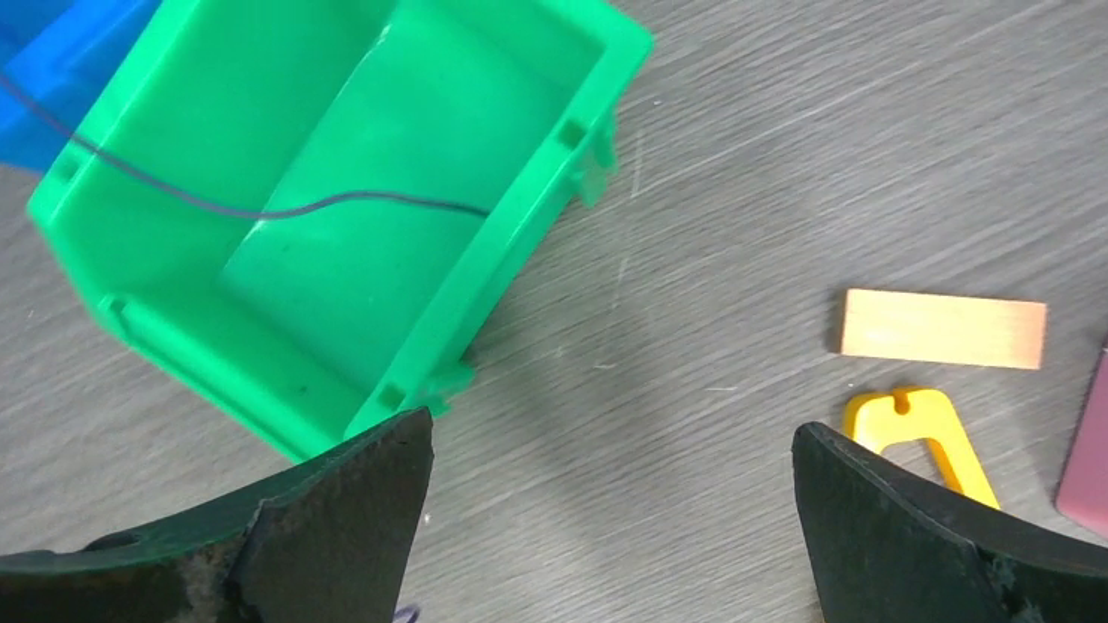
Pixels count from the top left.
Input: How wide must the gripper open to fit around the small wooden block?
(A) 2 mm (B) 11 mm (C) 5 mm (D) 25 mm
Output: D
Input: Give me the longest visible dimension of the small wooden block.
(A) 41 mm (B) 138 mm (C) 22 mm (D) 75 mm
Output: D
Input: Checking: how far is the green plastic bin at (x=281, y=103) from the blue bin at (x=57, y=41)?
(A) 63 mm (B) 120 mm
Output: A
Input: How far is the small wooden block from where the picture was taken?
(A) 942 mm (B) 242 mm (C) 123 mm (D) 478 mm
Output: B
